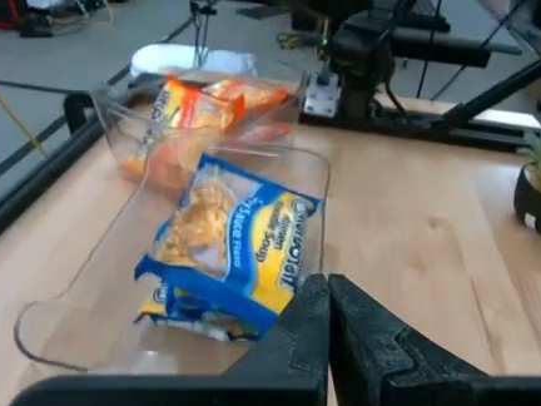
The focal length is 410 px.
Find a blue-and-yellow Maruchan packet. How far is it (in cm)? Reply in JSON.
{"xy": [228, 246], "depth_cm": 29.5}
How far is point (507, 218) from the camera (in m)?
0.510
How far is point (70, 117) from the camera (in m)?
0.607
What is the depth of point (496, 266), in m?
0.441
